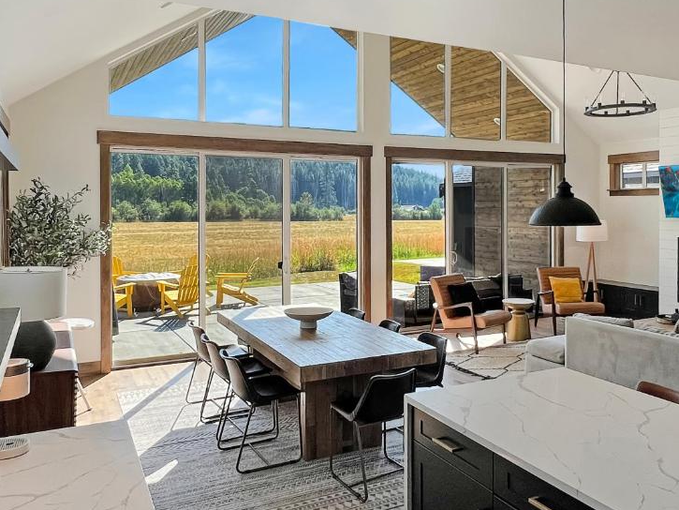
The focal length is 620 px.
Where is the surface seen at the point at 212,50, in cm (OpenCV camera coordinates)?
(-139, -226, 682)

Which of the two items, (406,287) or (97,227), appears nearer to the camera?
(97,227)

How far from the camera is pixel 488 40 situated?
3321mm

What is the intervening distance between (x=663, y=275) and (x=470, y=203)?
8.78ft

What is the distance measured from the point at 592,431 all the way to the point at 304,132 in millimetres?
5606

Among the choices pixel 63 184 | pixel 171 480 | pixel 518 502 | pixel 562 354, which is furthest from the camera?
pixel 63 184

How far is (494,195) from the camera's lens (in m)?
8.61

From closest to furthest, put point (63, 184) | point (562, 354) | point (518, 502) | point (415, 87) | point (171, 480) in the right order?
point (518, 502), point (171, 480), point (562, 354), point (63, 184), point (415, 87)

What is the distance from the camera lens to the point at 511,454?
1.89m

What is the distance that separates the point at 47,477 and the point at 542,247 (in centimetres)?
826

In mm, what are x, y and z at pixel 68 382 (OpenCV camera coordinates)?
(-1569, 736, 3697)

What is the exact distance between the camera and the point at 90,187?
6.26m

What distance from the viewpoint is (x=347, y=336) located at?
176 inches

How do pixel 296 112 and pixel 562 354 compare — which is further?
pixel 296 112

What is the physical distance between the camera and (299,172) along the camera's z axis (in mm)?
7210

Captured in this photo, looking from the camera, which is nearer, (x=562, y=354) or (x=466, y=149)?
(x=562, y=354)

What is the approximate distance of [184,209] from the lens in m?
6.71

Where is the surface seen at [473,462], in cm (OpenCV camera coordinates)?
(46, 71, 209)

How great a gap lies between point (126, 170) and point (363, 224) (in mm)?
2753

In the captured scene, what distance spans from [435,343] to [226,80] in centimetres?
411

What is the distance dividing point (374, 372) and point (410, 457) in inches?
54.2

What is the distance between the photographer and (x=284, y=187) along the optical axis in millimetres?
7125

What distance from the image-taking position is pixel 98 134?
6.27 metres
